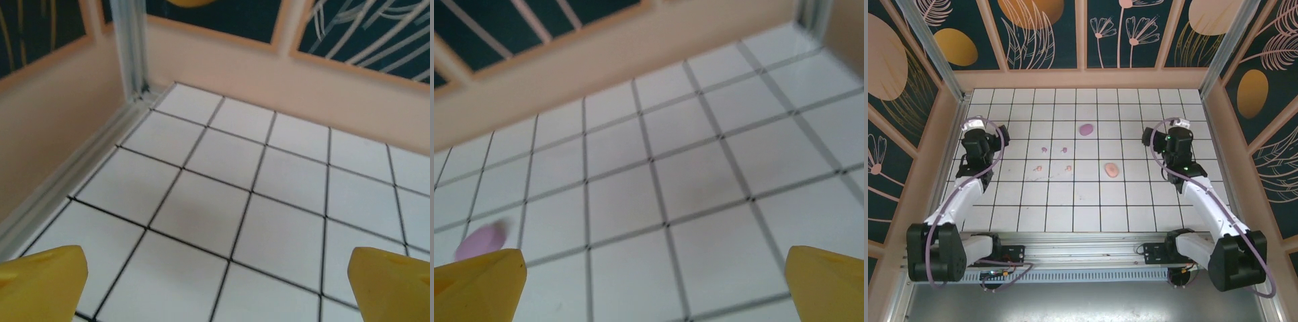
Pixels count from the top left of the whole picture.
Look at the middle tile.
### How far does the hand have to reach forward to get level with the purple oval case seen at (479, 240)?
About 19.6 centimeters, forward only.

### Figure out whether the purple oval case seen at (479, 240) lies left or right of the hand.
Easy: left.

